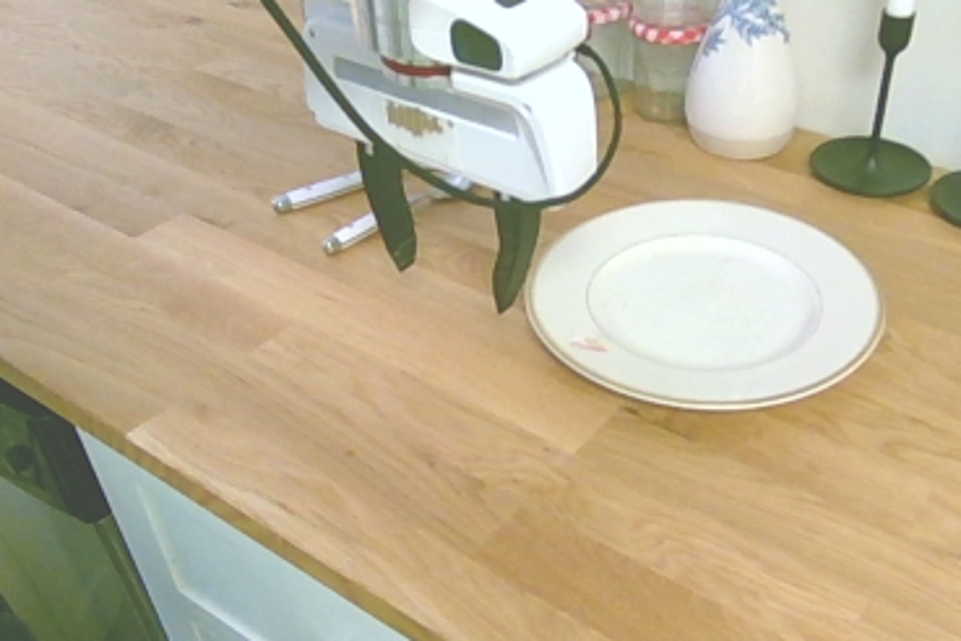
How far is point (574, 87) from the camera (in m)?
0.542
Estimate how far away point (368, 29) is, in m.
0.538
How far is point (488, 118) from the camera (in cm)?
56.1
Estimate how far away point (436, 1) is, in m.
0.515
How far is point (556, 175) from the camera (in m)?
0.547
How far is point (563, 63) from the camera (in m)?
0.544
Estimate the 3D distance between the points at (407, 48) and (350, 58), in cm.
8.3
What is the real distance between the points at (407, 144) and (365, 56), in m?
0.055
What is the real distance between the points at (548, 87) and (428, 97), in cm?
8.7
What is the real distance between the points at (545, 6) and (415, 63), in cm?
7.8
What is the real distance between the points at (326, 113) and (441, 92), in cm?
10.2
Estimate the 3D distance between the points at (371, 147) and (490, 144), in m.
0.110
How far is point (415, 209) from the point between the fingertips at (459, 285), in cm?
5.8
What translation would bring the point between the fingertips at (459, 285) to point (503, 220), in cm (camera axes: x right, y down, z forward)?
3.6, -3.4, -7.4
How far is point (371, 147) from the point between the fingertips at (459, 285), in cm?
10.5
